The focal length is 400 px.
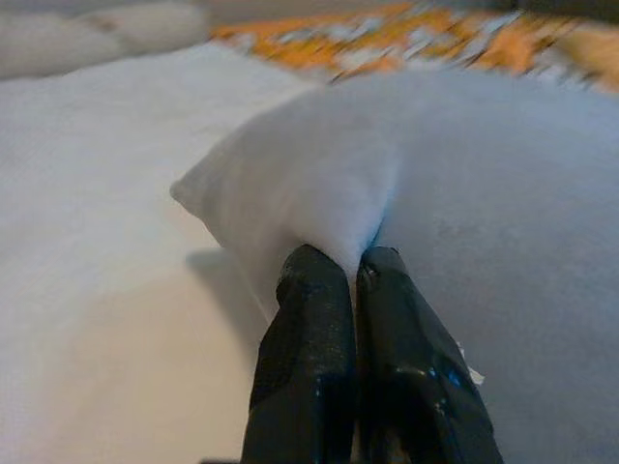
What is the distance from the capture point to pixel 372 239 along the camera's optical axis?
9.4cm

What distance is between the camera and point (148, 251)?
0.403 metres

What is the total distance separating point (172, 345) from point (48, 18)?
0.965 metres

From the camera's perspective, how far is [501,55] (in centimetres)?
75.1

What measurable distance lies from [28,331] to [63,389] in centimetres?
7.3

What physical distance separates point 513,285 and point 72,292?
0.374 meters

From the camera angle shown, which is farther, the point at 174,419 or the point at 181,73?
the point at 181,73

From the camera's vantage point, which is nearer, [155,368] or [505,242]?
[505,242]

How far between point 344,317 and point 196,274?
1.090 ft

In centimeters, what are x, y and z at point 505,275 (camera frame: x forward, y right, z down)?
(10.4, 5.0, 1.1)

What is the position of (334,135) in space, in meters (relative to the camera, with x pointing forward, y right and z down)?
(0.145, 0.007, -0.036)

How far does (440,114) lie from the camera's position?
15.0cm

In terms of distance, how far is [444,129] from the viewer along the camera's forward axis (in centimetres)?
14.0

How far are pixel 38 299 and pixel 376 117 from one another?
13.70 inches

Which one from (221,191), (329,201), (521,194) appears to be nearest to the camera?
(329,201)

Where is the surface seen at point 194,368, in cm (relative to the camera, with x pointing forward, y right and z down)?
(29.8, -9.0, 10.1)

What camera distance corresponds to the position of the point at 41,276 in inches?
14.67

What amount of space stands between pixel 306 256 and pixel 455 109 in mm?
101

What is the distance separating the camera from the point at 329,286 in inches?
2.92

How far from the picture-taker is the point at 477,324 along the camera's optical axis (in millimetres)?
98

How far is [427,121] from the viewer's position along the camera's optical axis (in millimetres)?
146

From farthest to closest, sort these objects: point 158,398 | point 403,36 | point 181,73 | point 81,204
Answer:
point 403,36
point 181,73
point 81,204
point 158,398
